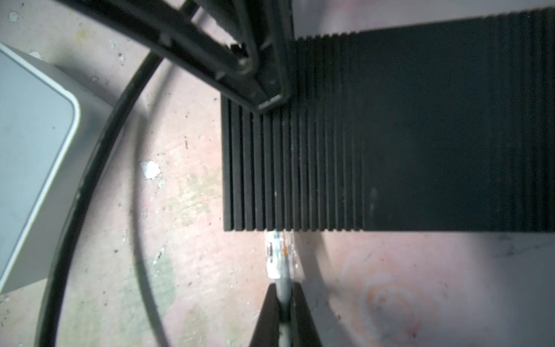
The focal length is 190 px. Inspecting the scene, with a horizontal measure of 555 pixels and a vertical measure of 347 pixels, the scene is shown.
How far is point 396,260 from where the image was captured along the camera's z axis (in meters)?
0.091

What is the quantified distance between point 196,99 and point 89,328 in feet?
0.461

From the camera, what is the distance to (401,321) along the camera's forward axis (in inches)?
3.60

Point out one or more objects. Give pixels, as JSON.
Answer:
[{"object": "plug", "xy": [277, 255]}, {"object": "switch", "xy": [390, 135]}, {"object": "thick black cable", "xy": [90, 186]}]

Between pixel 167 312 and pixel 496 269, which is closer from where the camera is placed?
pixel 496 269

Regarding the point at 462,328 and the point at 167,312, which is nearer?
the point at 462,328

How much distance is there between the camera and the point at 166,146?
10.7cm

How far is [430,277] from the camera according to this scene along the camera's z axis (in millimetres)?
90

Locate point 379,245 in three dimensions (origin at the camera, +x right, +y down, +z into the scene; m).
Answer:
(0.046, 0.028, 0.092)

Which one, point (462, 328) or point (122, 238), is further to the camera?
point (122, 238)

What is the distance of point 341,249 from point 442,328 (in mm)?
55

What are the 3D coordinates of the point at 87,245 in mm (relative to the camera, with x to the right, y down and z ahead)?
(-114, 35, 115)

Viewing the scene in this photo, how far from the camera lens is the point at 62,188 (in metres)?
0.096

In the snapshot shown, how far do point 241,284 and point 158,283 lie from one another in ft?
0.158

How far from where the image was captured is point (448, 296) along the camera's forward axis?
0.291 ft

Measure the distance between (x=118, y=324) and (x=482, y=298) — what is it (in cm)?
18.8

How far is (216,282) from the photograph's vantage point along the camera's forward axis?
0.341ft

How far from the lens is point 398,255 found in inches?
3.59
